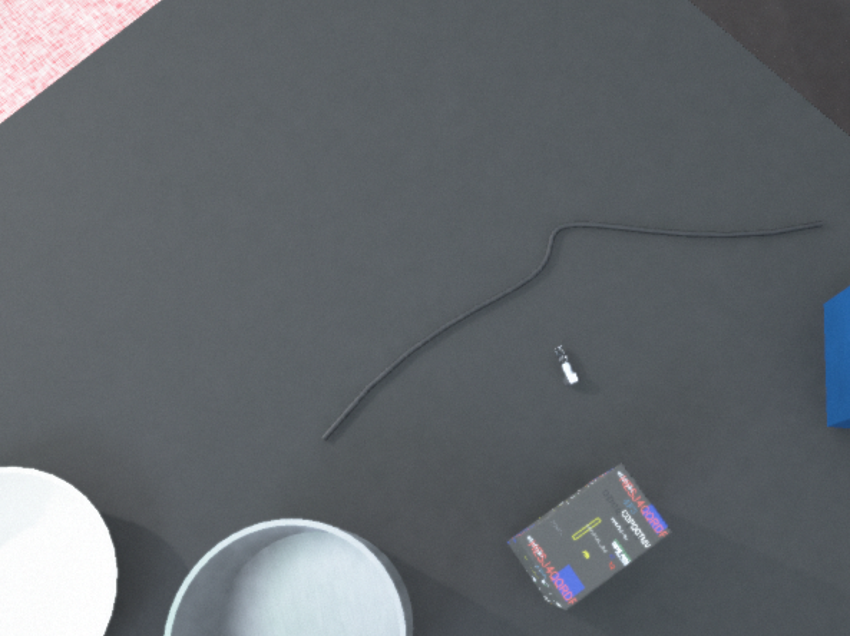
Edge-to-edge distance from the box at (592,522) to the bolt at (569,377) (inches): 2.4
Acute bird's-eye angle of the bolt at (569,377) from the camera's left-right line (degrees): 70
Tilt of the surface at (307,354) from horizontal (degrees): 0
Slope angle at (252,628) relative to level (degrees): 0
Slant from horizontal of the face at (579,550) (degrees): 0
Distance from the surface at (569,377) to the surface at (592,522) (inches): 5.0
